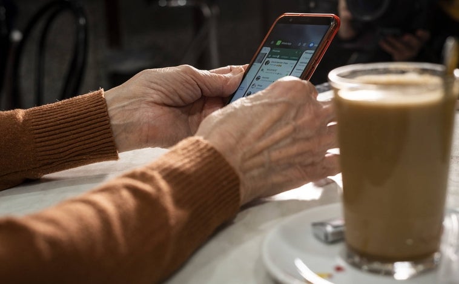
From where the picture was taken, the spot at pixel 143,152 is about 0.948m away.
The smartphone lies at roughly 0.858m from the camera.
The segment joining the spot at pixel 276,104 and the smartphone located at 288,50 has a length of 0.143m.
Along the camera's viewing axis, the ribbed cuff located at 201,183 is 0.675m out.
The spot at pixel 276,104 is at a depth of 0.729m.
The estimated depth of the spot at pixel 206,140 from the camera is 0.699m.
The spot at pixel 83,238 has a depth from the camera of 0.604m.
